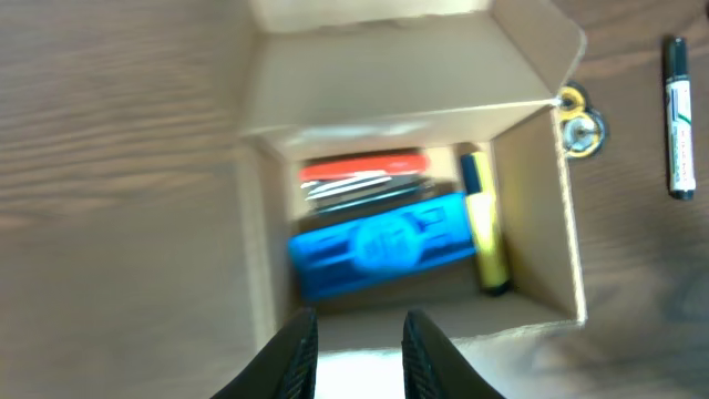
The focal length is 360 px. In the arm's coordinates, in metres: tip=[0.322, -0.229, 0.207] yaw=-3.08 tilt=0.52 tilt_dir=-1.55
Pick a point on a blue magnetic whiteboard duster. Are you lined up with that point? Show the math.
Blue magnetic whiteboard duster: pixel (372, 249)
Going straight down, the gripper lands at: (349, 259)
Gap right in the picture ~ 0.019 m
Gap up in the picture ~ 0.008 m
Picture right, in the arm's axes = (cos(yaw), sin(yaw)) = (cos(-3.08), sin(-3.08)) = (-0.998, -0.062)
Picture up, in the arm's axes = (-sin(yaw), cos(yaw)) = (0.062, -0.998)
Move = gap right * picture right + gap up * picture up = 0.019 * (-0.998, -0.062) + 0.008 * (0.062, -0.998) = (-0.018, -0.009) m
Target = tip + move = (0.322, -0.229) + (-0.018, -0.009) = (0.304, -0.238) m
Distance to move = sqrt((-0.018)**2 + (-0.009)**2) = 0.02012 m
Lined up (within 0.02 m)? 0.02012 >= 0.02, so no
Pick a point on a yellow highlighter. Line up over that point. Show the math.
Yellow highlighter: pixel (476, 170)
Going straight down, the gripper lands at: (349, 259)
Gap right in the picture ~ 0.103 m
Gap up in the picture ~ 0.073 m
Picture right, in the arm's axes = (cos(yaw), sin(yaw)) = (cos(-3.08), sin(-3.08)) = (-0.998, -0.062)
Picture up, in the arm's axes = (-sin(yaw), cos(yaw)) = (0.062, -0.998)
Move = gap right * picture right + gap up * picture up = 0.103 * (-0.998, -0.062) + 0.073 * (0.062, -0.998) = (-0.098, -0.079) m
Target = tip + move = (0.322, -0.229) + (-0.098, -0.079) = (0.224, -0.308) m
Distance to move = sqrt((-0.098)**2 + (-0.079)**2) = 0.126 m
Lined up before moving (within 0.02 m)? 0.126 >= 0.02, so no
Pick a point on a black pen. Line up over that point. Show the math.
Black pen: pixel (682, 183)
Going straight down, the gripper lands at: (349, 259)
Gap right in the picture ~ 0.279 m
Gap up in the picture ~ 0.064 m
Picture right, in the arm's axes = (cos(yaw), sin(yaw)) = (cos(-3.08), sin(-3.08)) = (-0.998, -0.062)
Picture up, in the arm's axes = (-sin(yaw), cos(yaw)) = (0.062, -0.998)
Move = gap right * picture right + gap up * picture up = 0.279 * (-0.998, -0.062) + 0.064 * (0.062, -0.998) = (-0.274, -0.081) m
Target = tip + move = (0.322, -0.229) + (-0.274, -0.081) = (0.048, -0.310) m
Distance to move = sqrt((-0.274)**2 + (-0.081)**2) = 0.286 m
Lined up before moving (within 0.02 m)? 0.286 >= 0.02, so no
